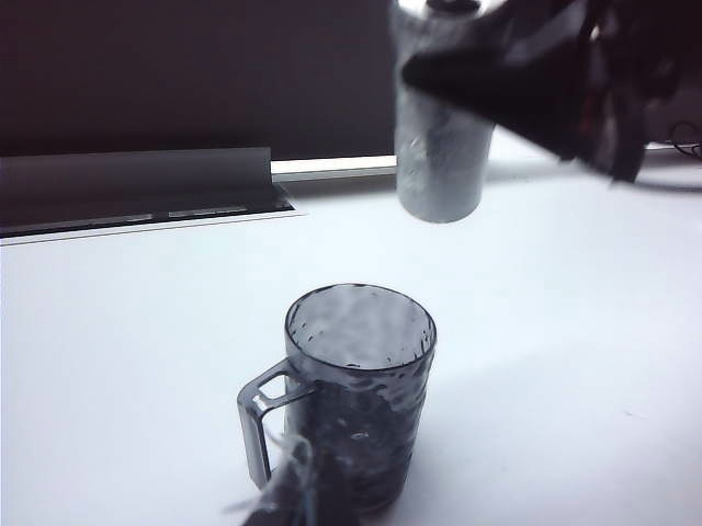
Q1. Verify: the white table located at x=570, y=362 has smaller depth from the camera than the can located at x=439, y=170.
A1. Nope

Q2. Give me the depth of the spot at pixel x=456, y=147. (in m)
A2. 0.266 m

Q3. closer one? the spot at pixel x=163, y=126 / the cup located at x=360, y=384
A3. The cup located at x=360, y=384

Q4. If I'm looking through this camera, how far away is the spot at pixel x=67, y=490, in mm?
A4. 256 mm

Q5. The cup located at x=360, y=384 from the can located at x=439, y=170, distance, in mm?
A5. 129 mm

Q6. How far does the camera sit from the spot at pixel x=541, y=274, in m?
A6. 0.526 m

